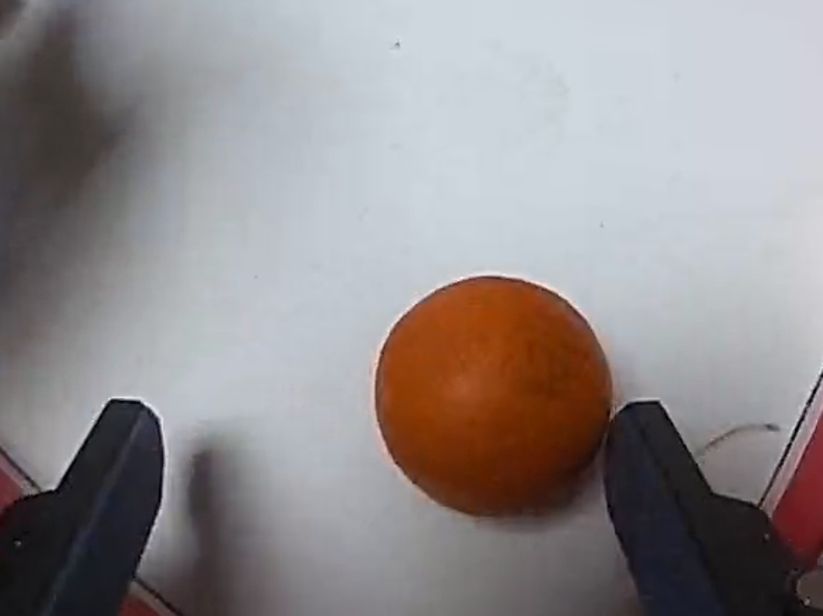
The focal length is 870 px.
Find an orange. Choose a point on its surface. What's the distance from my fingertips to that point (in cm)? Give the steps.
Where the fingertips would meet: pixel (386, 441), depth ≈ 12.9 cm
Orange: pixel (491, 391), depth ≈ 10.9 cm
Forward = object depth − fingertip depth = 10.9 − 12.9 = -2.0 cm
Right of the fingertips ≈ 1.3 cm
Down from the fingertips ≈ -1.2 cm
Straight-line distance = √(forward² + right² + down²) = √((-2.0)² + 1.3² + (-1.2)²) = 2.7 cm
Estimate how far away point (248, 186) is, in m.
0.160
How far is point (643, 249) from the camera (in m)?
0.146
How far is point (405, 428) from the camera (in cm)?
11.4
